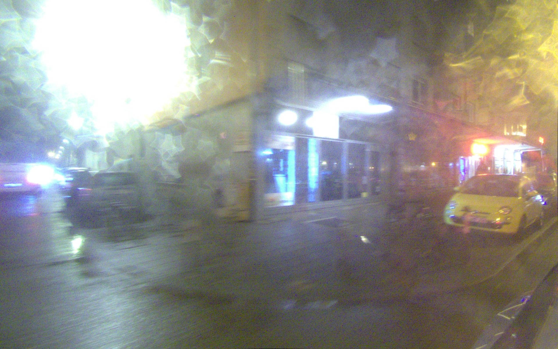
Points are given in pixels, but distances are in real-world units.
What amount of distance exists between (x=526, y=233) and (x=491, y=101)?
1954 centimetres

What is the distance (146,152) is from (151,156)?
36.8 inches

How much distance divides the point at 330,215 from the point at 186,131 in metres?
6.73

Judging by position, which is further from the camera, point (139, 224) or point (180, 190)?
point (180, 190)

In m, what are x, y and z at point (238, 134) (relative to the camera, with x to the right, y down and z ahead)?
(-1.12, -1.07, 8.82)

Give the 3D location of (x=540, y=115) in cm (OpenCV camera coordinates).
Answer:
(5416, -1092, 5889)

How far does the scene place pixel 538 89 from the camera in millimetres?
56881

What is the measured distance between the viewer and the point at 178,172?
12.4 metres

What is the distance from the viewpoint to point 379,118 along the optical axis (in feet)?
39.7

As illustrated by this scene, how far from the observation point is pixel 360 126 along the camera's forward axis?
11513mm

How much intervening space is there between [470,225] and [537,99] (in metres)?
69.7

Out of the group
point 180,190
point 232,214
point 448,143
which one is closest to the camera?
point 232,214

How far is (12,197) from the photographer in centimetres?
1425

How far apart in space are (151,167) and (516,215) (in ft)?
49.3

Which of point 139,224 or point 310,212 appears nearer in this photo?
point 139,224

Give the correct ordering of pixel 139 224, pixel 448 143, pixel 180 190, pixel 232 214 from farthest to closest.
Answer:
pixel 448 143, pixel 180 190, pixel 232 214, pixel 139 224

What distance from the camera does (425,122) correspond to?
44.2 feet

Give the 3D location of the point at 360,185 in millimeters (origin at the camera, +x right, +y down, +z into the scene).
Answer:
(4090, 656, 13799)

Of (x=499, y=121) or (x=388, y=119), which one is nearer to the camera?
(x=388, y=119)

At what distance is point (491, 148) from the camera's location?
76.6 ft

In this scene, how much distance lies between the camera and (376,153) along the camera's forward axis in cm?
1282

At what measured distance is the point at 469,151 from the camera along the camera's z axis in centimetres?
1977

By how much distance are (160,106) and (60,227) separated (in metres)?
7.61
